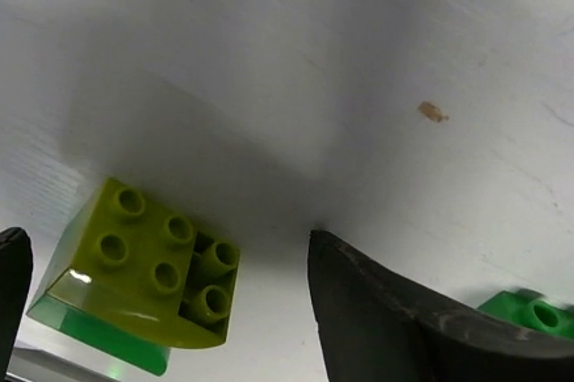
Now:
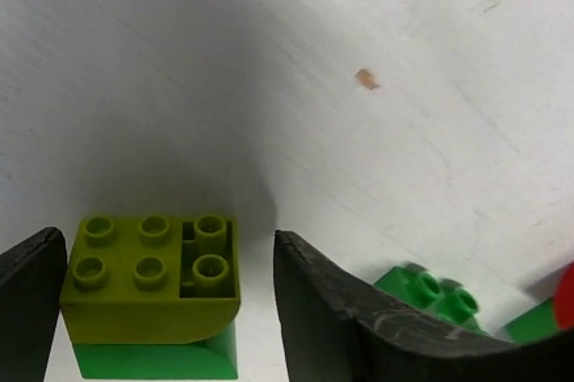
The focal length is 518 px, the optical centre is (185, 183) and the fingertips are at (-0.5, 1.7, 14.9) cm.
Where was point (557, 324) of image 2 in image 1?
out of view
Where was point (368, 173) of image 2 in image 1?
[450, 201]
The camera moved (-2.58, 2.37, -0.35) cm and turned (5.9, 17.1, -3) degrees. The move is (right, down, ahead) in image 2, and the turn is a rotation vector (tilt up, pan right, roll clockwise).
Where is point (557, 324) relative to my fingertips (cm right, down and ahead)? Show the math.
Match in image 1: out of view, so can't triangulate
Depth ≈ 15.9 cm
Right of the camera ≈ 11.6 cm
Down from the camera ≈ 4.4 cm
From the fingertips = (right, down, depth) − fingertips = (11.6, 4.4, 15.9) − (-0.5, 1.7, 14.9) = (12.1, 2.7, 1.0) cm
Between the fingers? no
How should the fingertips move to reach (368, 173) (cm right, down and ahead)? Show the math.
Match in image 1: (450, 201)
Lens distortion: small
Corrected for the turn = (450, 201) rotated by (-5.9, -17.1, 3) degrees = (275, 260)
Shift in x = 275 − 368 = -93 px
Pixels from centre = 275 − 185 = 90 px
Depth = (focal length × move right − pixels from centre × move ahead) ÷ shift = (518 × (-2.58) − 90 × (-0.35)) ÷ (-93) = (-1336.44 − (-31.5)) ÷ (-93) = -1304.94 ÷ (-93) = 14.0 cm
Right of the camera = (x − centre x) × depth ÷ focal length = (368 − 185) × 14.0 ÷ 518 = 4.9 cm
Down from the camera = (y − centre y) × depth ÷ focal length = (173 − 183) × 14.0 ÷ 518 = -0.3 cm
From the fingertips = (right, down, depth) − fingertips = (4.9, -0.3, 14.0) − (-0.5, 1.7, 14.9) = (5.4, -2.0, -0.9) cm
Between the fingers? no
